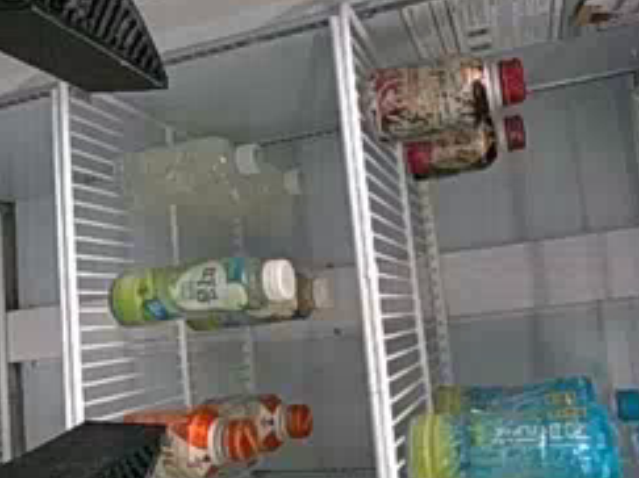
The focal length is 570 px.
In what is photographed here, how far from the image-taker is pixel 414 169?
2.028ft

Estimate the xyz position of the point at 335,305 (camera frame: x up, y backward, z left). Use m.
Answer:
(-0.094, -0.802, -0.024)

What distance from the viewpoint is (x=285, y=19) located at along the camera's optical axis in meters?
0.51

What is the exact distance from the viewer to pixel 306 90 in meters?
0.66

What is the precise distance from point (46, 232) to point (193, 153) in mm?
544

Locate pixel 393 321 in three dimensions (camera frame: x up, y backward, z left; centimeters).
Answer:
(-7.4, -50.7, -6.7)

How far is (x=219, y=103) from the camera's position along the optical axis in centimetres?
68.5

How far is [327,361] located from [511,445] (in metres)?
0.40

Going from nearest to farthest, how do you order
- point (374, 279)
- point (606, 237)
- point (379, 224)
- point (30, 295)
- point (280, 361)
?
1. point (374, 279)
2. point (379, 224)
3. point (606, 237)
4. point (280, 361)
5. point (30, 295)

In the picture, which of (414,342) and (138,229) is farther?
(138,229)

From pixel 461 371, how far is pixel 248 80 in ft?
1.48

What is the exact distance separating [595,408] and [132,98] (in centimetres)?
55.2

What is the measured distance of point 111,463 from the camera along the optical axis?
0.15m

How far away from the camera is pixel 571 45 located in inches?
23.29

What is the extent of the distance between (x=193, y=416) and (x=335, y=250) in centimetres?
33.7

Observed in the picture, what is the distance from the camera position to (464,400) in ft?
1.84

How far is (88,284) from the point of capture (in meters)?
0.58

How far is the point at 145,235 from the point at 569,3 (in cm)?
51.2

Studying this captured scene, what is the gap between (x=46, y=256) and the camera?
100.8cm

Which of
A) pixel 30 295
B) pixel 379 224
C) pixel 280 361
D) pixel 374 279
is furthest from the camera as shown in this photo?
pixel 30 295

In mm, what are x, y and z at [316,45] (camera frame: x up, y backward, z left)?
(185, -555, 1)

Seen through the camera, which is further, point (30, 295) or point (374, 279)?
point (30, 295)

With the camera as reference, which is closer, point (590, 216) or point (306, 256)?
point (590, 216)
